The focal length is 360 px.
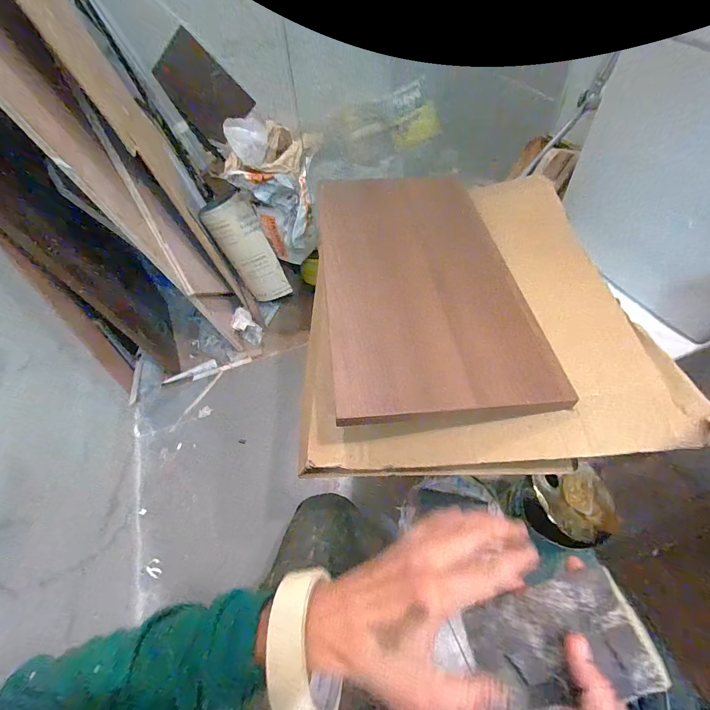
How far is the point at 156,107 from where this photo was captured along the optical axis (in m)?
1.240

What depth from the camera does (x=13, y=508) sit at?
0.545m

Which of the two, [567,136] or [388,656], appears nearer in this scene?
[388,656]

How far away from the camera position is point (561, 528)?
604mm

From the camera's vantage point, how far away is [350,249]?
0.546 m

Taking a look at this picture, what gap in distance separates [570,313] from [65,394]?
0.968 metres

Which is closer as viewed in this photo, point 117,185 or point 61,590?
point 61,590

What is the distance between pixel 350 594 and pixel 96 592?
0.708m

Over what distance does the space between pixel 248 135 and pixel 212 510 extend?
3.280ft

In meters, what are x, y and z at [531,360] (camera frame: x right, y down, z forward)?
(0.210, 0.006, 0.431)

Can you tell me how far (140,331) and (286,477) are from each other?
2.072 ft

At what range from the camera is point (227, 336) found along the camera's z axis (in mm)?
1130

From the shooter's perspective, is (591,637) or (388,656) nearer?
(388,656)

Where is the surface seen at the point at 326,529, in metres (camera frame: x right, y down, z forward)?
(-0.050, 0.311, 0.647)

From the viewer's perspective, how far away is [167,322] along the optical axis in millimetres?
1195

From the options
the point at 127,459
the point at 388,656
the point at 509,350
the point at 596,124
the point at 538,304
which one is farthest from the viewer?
the point at 127,459

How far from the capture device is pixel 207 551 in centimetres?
82.7

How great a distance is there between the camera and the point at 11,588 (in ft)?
1.626

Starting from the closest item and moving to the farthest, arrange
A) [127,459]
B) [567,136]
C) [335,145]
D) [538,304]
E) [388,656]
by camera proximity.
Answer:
[388,656]
[538,304]
[567,136]
[127,459]
[335,145]

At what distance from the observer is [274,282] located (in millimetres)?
1213

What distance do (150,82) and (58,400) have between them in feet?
3.612

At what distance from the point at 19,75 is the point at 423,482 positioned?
99.6cm

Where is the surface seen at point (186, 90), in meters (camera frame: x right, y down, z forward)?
(-0.600, -0.942, 1.294)
